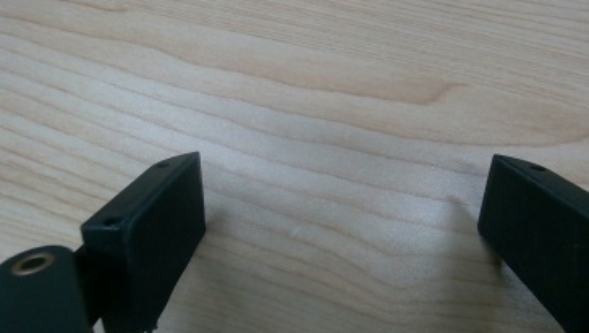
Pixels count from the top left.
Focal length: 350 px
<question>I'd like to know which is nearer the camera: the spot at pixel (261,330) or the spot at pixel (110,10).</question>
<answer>The spot at pixel (261,330).</answer>
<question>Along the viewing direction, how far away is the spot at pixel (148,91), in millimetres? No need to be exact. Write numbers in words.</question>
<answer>One hundred forty-eight millimetres.</answer>
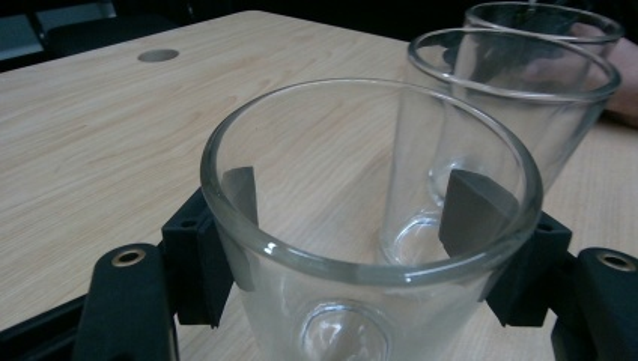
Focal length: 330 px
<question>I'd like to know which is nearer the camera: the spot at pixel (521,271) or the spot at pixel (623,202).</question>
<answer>The spot at pixel (521,271).</answer>
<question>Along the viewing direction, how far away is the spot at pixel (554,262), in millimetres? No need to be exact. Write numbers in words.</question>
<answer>Seventy-one millimetres.</answer>
